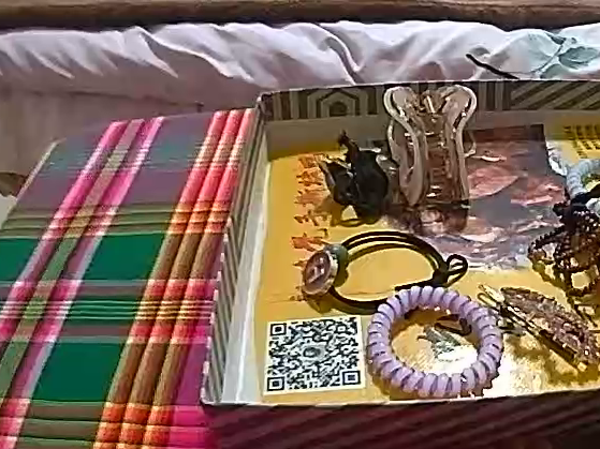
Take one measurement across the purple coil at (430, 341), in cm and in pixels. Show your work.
Physical span ≈ 5.3 cm
Opposite edges: (367, 333), (502, 352)
Span in the image = √((502 - 367)² + (352 - 333)²) = 136 px
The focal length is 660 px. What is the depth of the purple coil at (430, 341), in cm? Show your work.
Depth = focal length · physical span / span in the image = 660 · 5.3 / 136 = 25.7 cm
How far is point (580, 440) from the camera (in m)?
0.231
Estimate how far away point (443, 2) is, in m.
0.709
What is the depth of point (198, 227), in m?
0.330
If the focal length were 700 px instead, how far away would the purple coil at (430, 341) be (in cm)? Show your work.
Depth = focal length · physical span / span in the image = 700 · 5.3 / 136 = 27.3 cm
